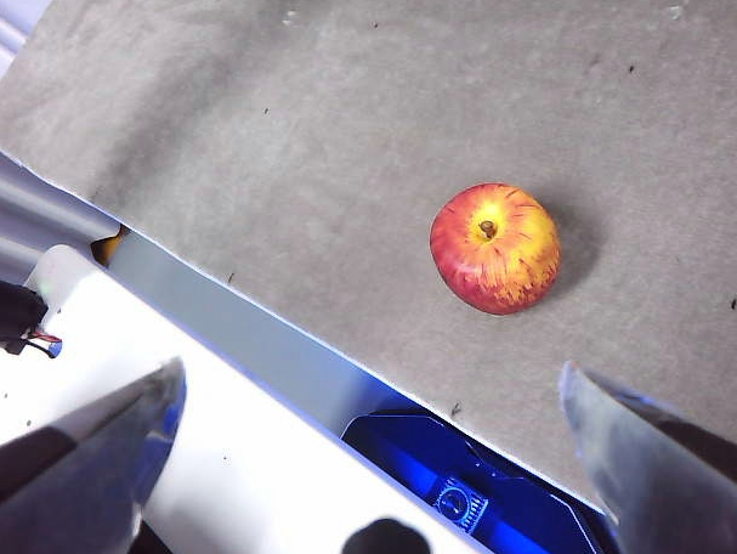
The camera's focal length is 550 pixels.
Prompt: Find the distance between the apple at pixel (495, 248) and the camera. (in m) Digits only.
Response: 0.289

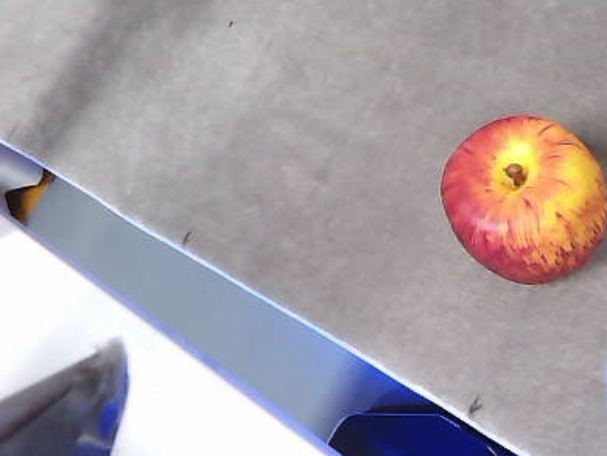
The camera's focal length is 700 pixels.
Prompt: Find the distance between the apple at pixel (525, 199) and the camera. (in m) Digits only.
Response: 0.282

